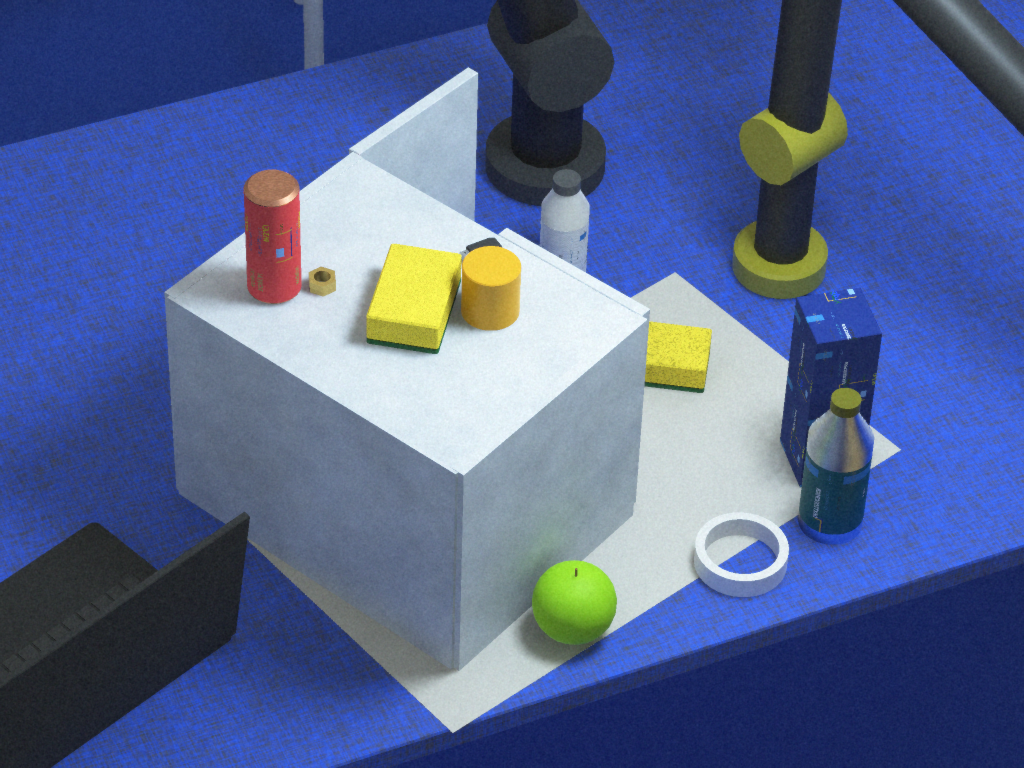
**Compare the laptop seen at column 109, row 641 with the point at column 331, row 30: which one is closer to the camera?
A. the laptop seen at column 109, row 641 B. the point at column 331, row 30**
A.

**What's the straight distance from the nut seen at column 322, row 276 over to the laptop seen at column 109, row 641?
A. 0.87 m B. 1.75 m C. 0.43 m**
C.

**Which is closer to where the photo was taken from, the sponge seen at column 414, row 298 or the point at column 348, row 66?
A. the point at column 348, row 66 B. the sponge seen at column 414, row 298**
B.

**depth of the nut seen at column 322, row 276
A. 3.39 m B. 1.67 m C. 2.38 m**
A.

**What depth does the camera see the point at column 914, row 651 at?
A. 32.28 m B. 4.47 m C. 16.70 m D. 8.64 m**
B.

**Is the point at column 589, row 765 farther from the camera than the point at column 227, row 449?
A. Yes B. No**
A.

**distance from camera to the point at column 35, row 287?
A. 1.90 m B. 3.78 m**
B.

